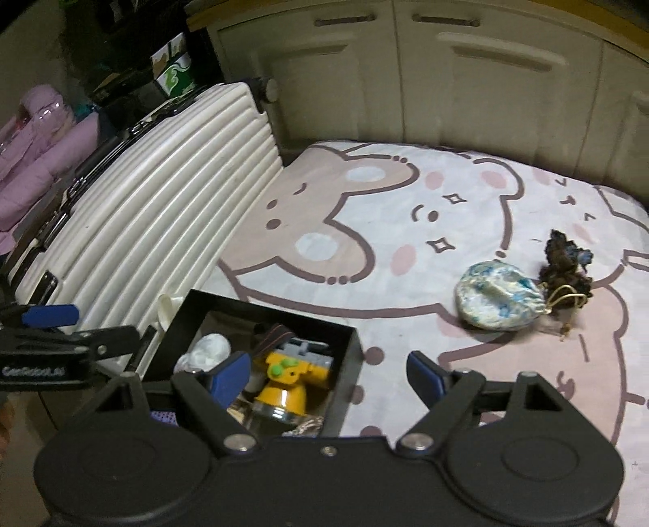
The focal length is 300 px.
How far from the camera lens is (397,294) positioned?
1.106ft

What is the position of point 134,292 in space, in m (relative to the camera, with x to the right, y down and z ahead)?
(-0.245, 0.014, 0.318)

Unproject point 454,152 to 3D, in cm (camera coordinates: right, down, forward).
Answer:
(22.3, -23.3, 48.0)

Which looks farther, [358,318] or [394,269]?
[394,269]

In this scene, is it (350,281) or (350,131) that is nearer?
(350,281)

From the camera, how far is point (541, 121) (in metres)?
0.372

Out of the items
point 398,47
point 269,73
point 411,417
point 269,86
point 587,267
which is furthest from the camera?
point 269,73

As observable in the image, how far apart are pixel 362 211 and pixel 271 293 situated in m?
0.177

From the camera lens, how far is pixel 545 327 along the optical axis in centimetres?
27.5

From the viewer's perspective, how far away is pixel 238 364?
12.1 centimetres

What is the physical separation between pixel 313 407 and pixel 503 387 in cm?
23.0

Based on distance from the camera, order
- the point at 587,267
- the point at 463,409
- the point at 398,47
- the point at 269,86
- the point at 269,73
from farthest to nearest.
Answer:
the point at 269,73
the point at 269,86
the point at 398,47
the point at 587,267
the point at 463,409

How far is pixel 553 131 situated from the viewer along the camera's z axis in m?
0.374

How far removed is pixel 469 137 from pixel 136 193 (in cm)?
54.0

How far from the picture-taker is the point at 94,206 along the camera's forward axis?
9.93 inches

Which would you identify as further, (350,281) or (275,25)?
(275,25)

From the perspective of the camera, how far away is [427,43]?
0.353 meters

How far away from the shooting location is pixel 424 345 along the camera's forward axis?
0.969ft

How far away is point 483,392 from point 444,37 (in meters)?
0.505

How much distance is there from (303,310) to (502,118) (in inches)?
18.20

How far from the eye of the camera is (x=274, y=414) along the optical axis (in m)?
0.240

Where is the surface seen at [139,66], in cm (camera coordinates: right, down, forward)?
(-37.3, -41.7, 38.3)

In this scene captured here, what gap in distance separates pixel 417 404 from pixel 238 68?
0.663m
